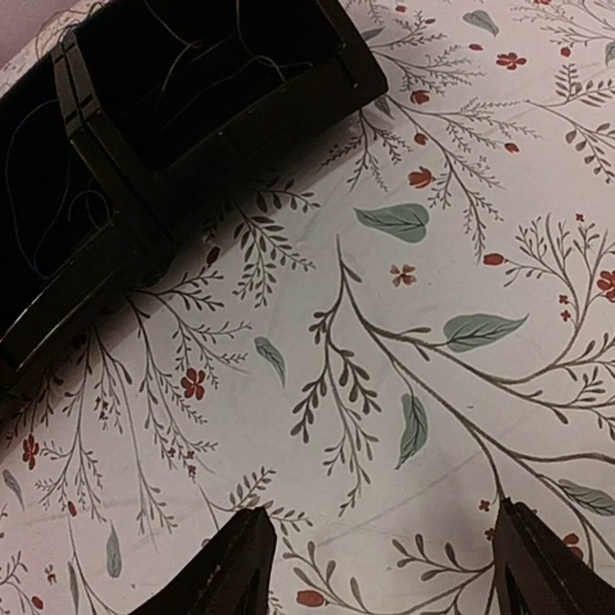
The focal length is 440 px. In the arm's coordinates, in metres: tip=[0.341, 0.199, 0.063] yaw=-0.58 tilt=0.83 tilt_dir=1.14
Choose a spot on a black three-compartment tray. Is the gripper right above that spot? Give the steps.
Black three-compartment tray: at (121, 141)
Going straight down, the gripper lands at: (406, 508)
Offset right in the picture ≈ -0.102 m
Offset up in the picture ≈ 0.133 m
Picture right, in the arm's axes = (cos(yaw), sin(yaw)) = (cos(-0.58), sin(-0.58)) = (0.836, -0.548)
Picture up, in the arm's axes = (-sin(yaw), cos(yaw)) = (0.548, 0.836)
Move = offset right · picture right + offset up · picture up = -0.102 · (0.836, -0.548) + 0.133 · (0.548, 0.836) = (-0.012, 0.167) m
Goal = tip + move = (0.341, 0.199) + (-0.012, 0.167) = (0.329, 0.366) m
Distance to move = √((-0.012)² + 0.167²) = 0.167 m
Lined up (within 0.02 m)? 0.167 ≥ 0.02, so no
